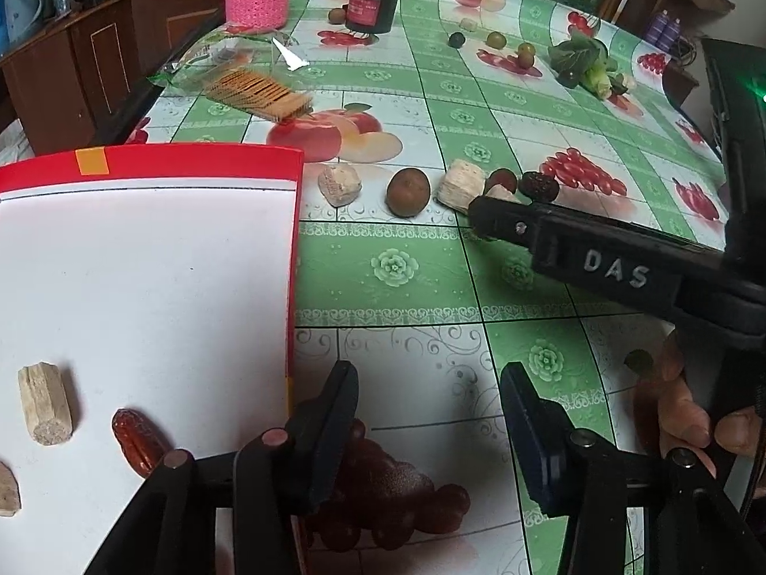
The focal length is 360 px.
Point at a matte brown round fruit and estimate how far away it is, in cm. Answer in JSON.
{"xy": [407, 190], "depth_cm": 18.0}
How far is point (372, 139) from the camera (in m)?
0.225
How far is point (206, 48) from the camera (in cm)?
20.1
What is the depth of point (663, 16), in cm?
94.7
